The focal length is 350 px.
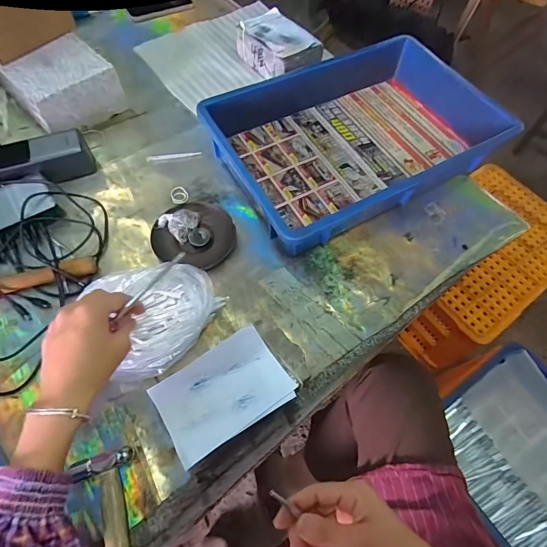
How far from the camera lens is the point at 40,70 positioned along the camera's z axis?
556 mm

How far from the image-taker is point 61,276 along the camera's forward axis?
1.513 feet

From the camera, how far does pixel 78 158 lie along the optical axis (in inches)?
21.26

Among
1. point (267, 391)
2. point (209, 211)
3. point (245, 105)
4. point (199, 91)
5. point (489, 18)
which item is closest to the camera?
point (267, 391)

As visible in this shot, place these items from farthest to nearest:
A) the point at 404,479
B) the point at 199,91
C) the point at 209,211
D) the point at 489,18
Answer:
the point at 489,18
the point at 199,91
the point at 209,211
the point at 404,479

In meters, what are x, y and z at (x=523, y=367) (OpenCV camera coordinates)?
(0.464, 0.176, 0.655)

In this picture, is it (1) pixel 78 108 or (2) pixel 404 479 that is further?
(1) pixel 78 108

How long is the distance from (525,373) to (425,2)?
37.36 inches

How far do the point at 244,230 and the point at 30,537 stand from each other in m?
0.394

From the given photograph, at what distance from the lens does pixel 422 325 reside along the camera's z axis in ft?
2.919

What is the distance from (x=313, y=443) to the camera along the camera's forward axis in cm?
60.4

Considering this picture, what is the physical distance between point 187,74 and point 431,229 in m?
0.533

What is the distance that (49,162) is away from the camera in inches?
20.58

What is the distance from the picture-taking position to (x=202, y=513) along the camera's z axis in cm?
36.9

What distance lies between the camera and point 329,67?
24.24 inches

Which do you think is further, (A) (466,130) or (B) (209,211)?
(A) (466,130)

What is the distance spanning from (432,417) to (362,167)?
1.278ft

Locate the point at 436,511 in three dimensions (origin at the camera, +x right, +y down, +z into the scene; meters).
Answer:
(0.189, 0.276, 0.409)

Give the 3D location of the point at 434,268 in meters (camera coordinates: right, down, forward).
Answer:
(0.230, -0.007, 0.503)

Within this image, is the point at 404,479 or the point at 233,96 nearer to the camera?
the point at 404,479

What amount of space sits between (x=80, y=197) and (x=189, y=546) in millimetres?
762

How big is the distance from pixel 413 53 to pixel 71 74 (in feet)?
1.884

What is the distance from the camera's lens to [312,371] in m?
0.442
